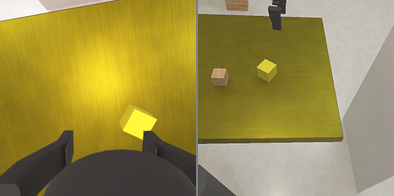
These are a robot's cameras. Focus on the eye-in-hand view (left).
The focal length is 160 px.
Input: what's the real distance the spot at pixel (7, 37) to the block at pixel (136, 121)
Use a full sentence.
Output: Between the spot at pixel (7, 37) and the block at pixel (136, 121), the distance is 25.5 cm.
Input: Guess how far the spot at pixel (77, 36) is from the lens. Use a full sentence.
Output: The distance between the camera and the spot at pixel (77, 36) comes out to 26.6 cm.
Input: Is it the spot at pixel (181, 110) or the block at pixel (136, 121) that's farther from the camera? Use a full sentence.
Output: Of the spot at pixel (181, 110) and the block at pixel (136, 121), the one with the larger depth is the spot at pixel (181, 110).
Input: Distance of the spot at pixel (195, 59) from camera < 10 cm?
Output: nope
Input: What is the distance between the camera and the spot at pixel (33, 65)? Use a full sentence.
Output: From the viewpoint of this photo, the spot at pixel (33, 65) is 27.4 cm away.
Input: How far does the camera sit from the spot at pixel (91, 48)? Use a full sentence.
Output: The distance between the camera and the spot at pixel (91, 48) comes out to 27.1 cm.
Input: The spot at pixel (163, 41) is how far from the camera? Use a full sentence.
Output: Along the camera's viewing axis, the spot at pixel (163, 41) is 27.2 cm out.
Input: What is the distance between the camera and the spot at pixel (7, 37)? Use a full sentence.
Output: In this image, the depth of the spot at pixel (7, 37) is roughly 26.4 cm.
